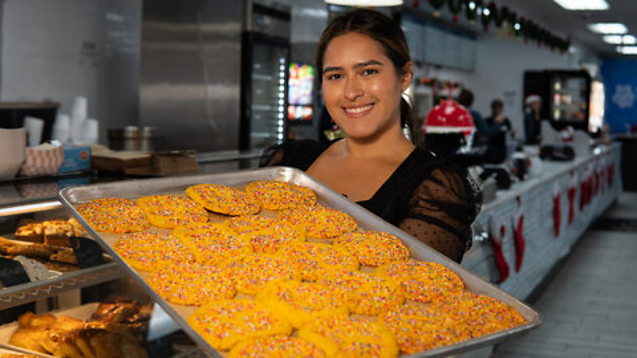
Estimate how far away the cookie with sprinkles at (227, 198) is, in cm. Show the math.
Opposite edges: (186, 191), (259, 208)
Actual span ~ 17.8 cm
Span in pixels = sqrt((259 - 186)**2 + (208 - 191)**2) = 75 px
Focal length ~ 720 px
Depth = focal length * actual span / span in pixels = 720 * 17.8 / 75 = 170.9 cm
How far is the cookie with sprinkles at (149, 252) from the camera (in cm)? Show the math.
Opposite edges: (113, 245), (195, 259)
Actual span ~ 16.4 cm
Span in pixels = sqrt((195 - 113)**2 + (259 - 245)**2) = 83 px
Depth = focal length * actual span / span in pixels = 720 * 16.4 / 83 = 142.3 cm
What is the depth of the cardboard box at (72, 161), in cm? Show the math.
Opposite edges: (58, 168), (90, 168)
Actual span ~ 12.9 cm
Span in pixels = 90 - 58 = 32 px
Depth = focal length * actual span / span in pixels = 720 * 12.9 / 32 = 290.2 cm
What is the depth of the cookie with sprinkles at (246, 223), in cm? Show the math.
Opposite edges: (227, 227), (275, 220)
Actual span ~ 10.9 cm
Span in pixels = sqrt((275 - 227)**2 + (227 - 220)**2) = 49 px
Depth = focal length * actual span / span in pixels = 720 * 10.9 / 49 = 160.2 cm
